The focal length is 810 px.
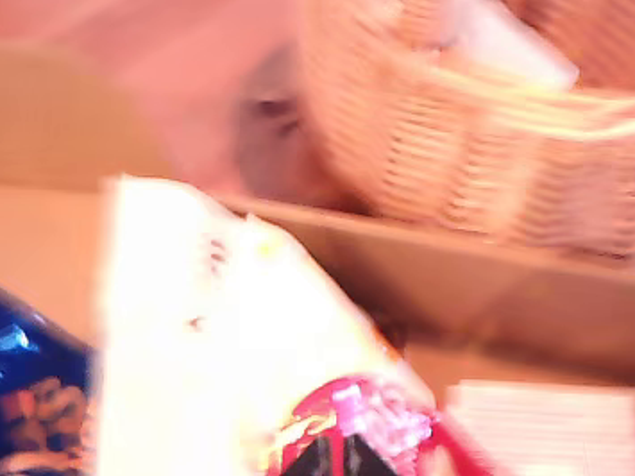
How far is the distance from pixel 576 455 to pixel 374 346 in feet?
0.39

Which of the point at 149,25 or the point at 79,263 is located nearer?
the point at 79,263

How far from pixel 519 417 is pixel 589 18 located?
20.9cm

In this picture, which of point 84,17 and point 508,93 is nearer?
point 508,93

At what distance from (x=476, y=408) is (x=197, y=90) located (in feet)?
0.73

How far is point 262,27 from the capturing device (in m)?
0.47

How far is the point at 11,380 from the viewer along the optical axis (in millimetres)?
215

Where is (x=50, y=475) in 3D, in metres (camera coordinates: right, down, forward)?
(-0.070, 0.062, 0.209)

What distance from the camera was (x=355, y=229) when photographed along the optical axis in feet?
1.00

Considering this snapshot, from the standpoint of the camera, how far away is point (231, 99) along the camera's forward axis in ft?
1.42

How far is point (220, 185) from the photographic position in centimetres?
39.7

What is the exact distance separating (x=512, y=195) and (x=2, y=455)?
186 mm

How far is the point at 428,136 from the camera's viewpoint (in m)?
0.29

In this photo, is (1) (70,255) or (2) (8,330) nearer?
(2) (8,330)

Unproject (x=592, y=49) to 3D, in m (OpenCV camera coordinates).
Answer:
(0.141, -0.096, 0.425)

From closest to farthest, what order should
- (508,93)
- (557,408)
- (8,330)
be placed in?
(8,330)
(508,93)
(557,408)

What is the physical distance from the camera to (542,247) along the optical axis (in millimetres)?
310

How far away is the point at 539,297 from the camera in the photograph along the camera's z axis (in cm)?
31.0

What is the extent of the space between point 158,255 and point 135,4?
0.25m

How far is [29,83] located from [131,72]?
147 mm

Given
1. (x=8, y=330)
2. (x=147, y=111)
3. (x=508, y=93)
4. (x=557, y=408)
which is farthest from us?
(x=147, y=111)

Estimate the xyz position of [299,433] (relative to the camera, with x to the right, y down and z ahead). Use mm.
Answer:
(-5, 57, 233)

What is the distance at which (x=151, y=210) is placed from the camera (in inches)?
10.93
